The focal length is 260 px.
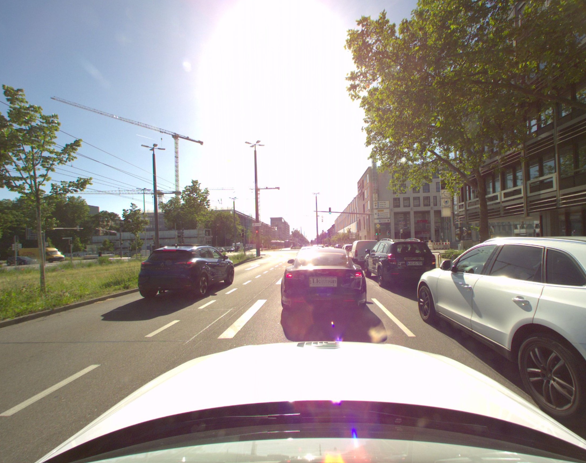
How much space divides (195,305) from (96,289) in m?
4.23

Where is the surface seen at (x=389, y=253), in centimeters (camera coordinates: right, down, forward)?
(325, 73, 845)

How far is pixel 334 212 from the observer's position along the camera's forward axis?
3304 cm

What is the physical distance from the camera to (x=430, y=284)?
180 inches

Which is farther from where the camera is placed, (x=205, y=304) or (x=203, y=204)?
(x=203, y=204)

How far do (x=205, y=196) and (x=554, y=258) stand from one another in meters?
18.6

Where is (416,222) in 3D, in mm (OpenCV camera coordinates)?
(33521, -2350, 67395)

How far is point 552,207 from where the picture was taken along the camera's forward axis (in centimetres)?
1569

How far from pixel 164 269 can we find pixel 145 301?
1086 millimetres

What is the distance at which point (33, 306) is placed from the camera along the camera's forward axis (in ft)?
21.0

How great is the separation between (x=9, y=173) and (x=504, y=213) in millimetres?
27984

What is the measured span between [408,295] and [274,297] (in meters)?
3.90

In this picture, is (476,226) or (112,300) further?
(476,226)

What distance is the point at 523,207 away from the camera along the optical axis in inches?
721

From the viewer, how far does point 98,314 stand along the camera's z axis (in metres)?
6.26

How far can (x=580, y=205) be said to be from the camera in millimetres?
15229

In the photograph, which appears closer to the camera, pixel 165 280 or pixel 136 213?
pixel 165 280

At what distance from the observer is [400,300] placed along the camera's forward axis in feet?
22.0

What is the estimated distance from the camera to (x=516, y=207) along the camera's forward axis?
2008cm

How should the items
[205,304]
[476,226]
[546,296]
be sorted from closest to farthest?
[546,296], [205,304], [476,226]

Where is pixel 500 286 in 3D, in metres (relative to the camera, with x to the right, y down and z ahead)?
(2.41, 0.62, 2.78)

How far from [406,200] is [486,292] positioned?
68197mm

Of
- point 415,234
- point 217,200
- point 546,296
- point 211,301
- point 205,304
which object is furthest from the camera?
point 415,234
